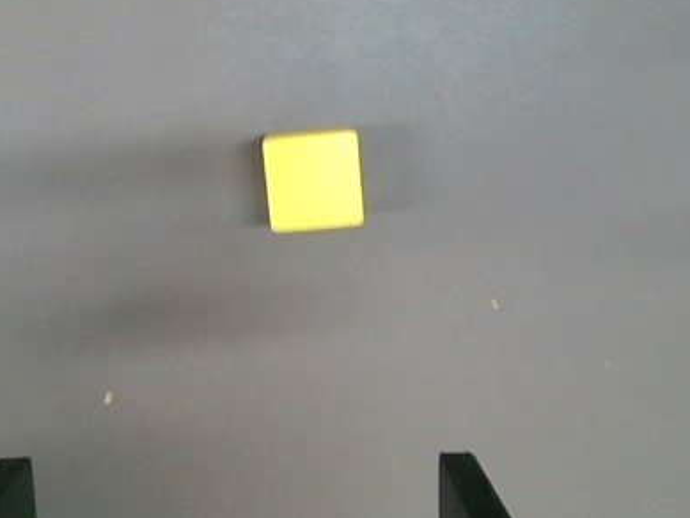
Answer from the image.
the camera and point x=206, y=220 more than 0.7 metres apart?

nope

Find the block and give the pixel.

x=311, y=180

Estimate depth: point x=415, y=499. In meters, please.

0.462 metres

